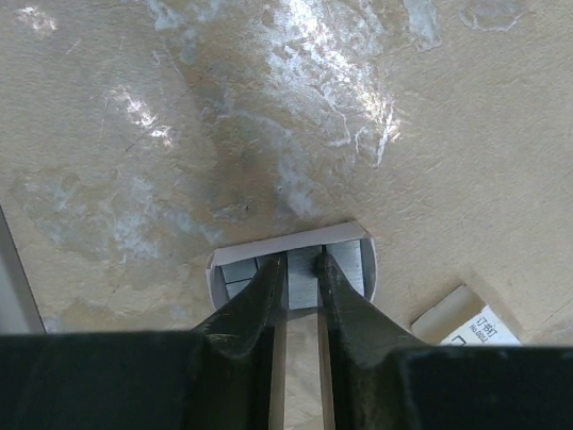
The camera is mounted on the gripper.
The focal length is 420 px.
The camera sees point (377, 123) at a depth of 14.0 centimeters.
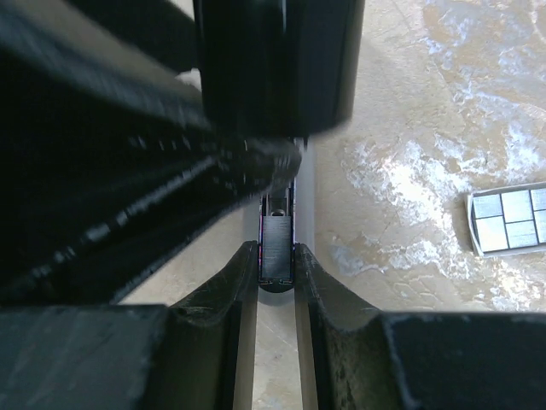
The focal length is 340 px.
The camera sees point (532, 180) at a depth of 16.1 centimeters.
